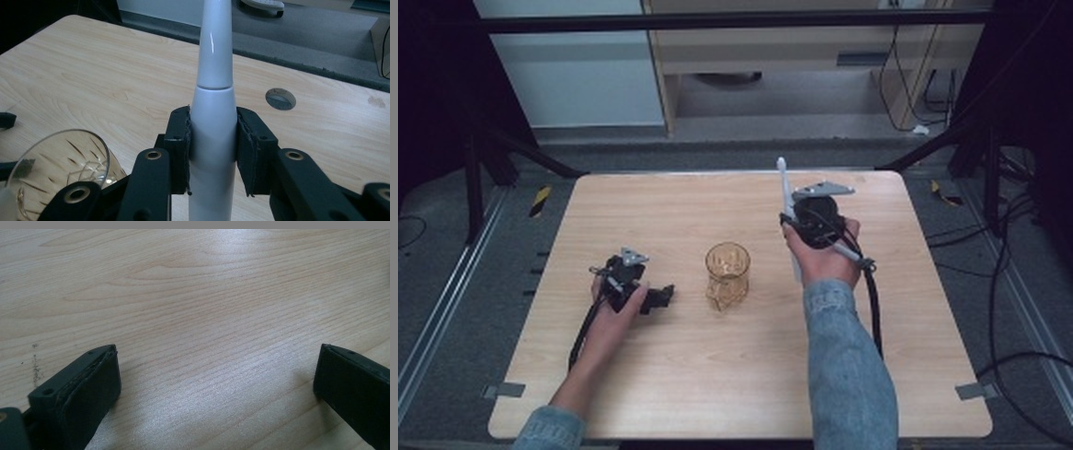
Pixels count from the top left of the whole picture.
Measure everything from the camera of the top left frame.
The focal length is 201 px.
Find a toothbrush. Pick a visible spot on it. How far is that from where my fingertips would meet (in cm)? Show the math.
Where the fingertips would meet: at (210, 122), depth ≈ 11.2 cm
Toothbrush: at (212, 111), depth ≈ 8.5 cm
Ahead = object depth - fingertip depth = 8.5 - 11.2 = -2.7 cm
Right of the fingertips ≈ -0.1 cm
Down from the fingertips ≈ -0.6 cm
Total distance = √(ahead² + right² + down²) = √((-2.7)² + (-0.1)² + (-0.6)²) = 2.8 cm
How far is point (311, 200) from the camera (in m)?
0.050
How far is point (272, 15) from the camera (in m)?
1.589
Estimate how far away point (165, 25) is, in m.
1.469
